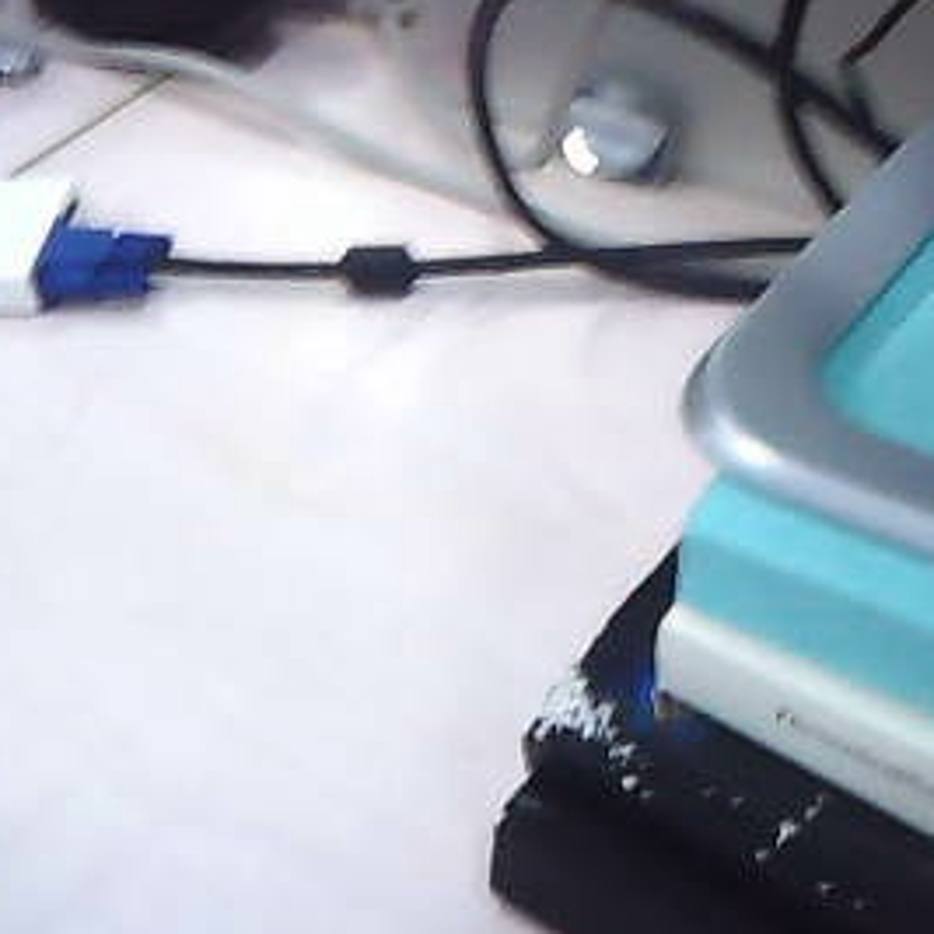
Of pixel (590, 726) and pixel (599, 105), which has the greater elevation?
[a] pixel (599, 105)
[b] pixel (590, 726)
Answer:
[b]
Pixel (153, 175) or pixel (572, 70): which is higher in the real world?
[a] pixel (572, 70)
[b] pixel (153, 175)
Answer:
[a]
